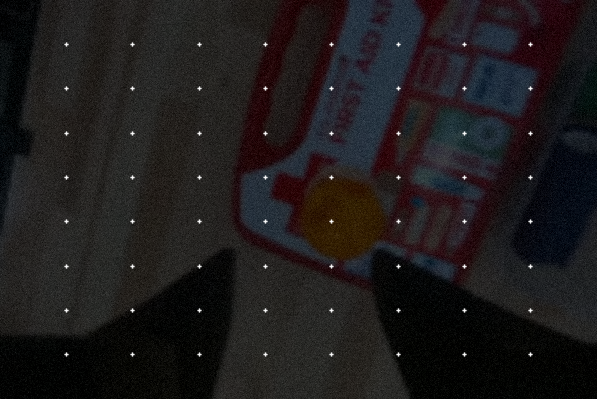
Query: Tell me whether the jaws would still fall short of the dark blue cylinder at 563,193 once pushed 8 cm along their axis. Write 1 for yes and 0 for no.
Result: 1
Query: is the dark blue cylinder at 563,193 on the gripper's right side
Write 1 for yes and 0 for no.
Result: 1
